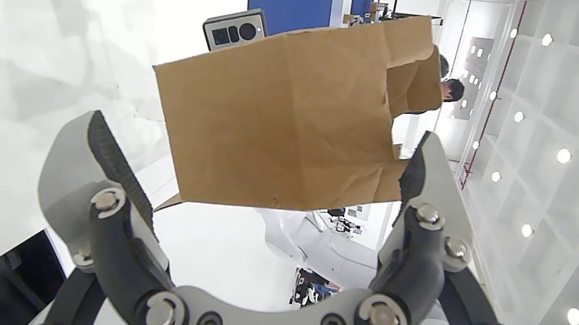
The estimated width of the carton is 81 mm.
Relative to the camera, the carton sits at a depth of 132 mm.
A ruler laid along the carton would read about 149 mm.
